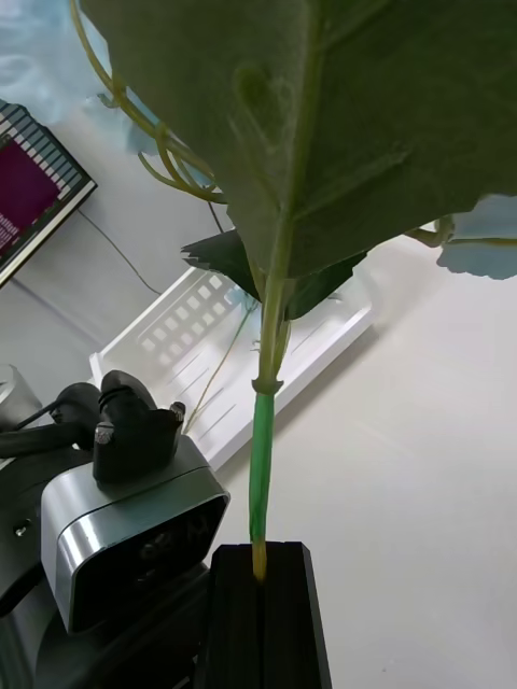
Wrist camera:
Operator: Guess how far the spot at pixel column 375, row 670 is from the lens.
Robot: 33.2 centimeters
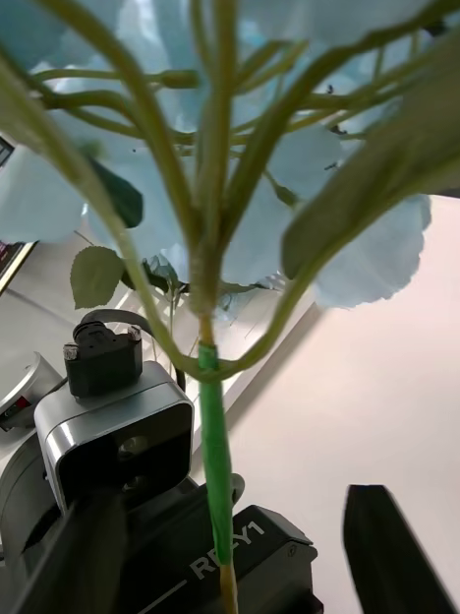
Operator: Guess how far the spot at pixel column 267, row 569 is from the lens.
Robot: 13.5 centimeters
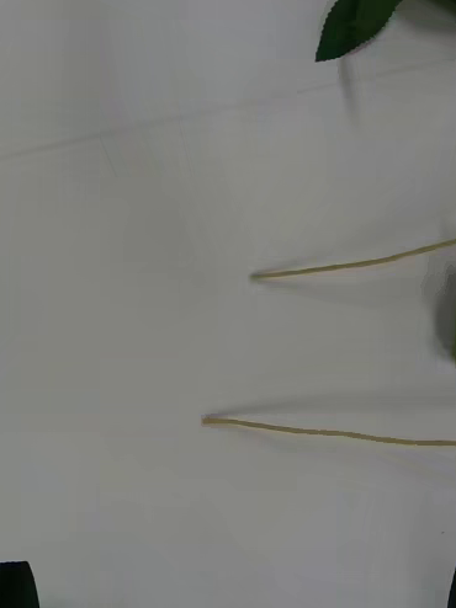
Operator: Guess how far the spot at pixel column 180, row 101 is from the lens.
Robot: 33.2 centimeters
